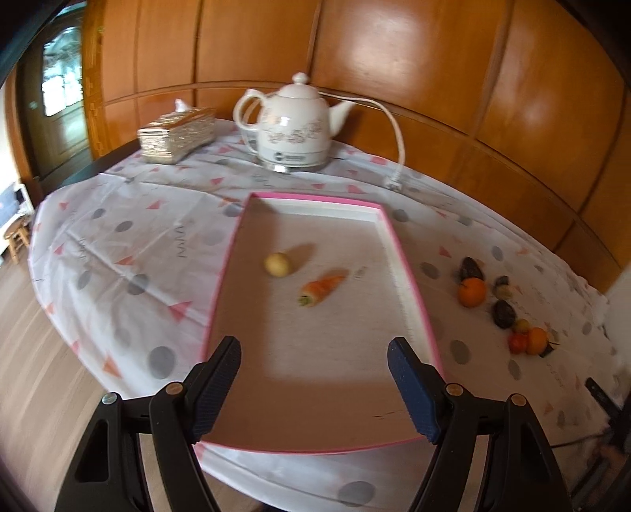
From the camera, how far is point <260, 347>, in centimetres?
20 centimetres

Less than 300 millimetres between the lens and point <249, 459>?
Yes

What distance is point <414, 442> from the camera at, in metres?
0.15 metres

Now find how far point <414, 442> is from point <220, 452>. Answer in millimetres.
161 millimetres

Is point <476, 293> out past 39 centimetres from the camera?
No

